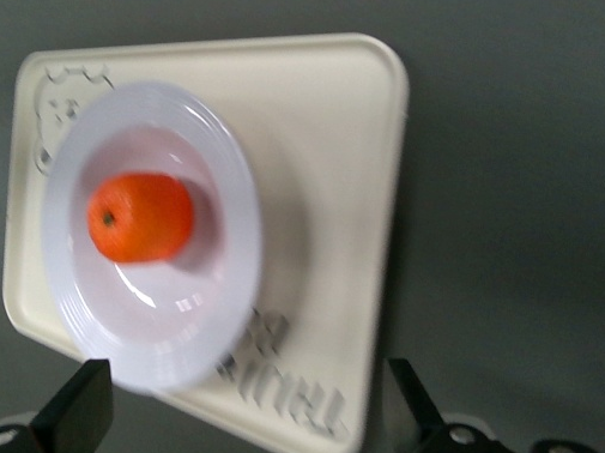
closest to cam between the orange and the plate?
orange
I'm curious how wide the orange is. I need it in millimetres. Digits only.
73
